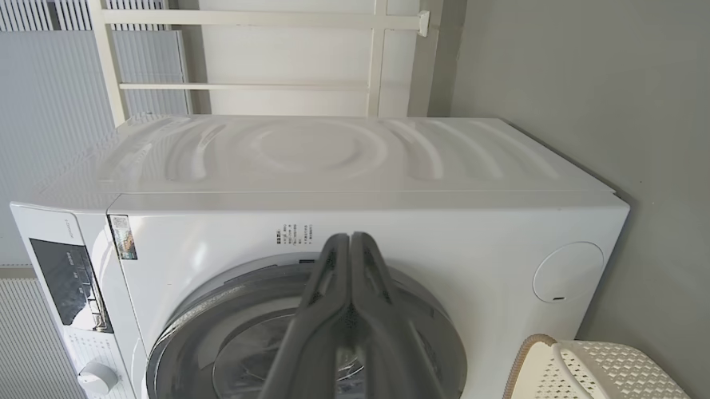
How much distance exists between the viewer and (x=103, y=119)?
116.2 centimetres

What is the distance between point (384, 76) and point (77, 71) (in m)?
0.93

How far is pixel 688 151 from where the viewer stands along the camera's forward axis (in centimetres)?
45.6

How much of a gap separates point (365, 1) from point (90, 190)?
2.992 feet

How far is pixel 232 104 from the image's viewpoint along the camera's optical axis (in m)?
1.17

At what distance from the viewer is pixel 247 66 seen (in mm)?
1126

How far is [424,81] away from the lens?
1.13 m

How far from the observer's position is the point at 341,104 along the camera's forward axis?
3.961 feet

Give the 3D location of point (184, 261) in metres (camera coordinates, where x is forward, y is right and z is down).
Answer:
(0.447, -0.198, 0.071)

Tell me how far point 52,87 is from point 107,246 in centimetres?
101.2

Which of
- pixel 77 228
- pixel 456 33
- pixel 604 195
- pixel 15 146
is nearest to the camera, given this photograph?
pixel 77 228

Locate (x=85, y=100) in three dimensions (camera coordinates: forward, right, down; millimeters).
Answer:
(1140, -831, -306)

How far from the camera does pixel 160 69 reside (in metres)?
1.09

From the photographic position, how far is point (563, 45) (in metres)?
0.67

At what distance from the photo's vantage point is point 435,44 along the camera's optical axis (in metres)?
1.05

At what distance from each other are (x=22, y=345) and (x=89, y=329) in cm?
157.4

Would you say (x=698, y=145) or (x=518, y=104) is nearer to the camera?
(x=698, y=145)

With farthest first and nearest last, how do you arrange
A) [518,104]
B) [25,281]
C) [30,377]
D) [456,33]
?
[30,377]
[25,281]
[456,33]
[518,104]

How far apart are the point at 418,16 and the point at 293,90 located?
42.4 cm

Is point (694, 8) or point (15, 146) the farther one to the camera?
point (15, 146)

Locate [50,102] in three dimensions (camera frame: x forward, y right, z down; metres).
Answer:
(1.127, -0.935, -0.297)

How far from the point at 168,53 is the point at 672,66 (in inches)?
44.65

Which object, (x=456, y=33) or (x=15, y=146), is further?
(x=15, y=146)
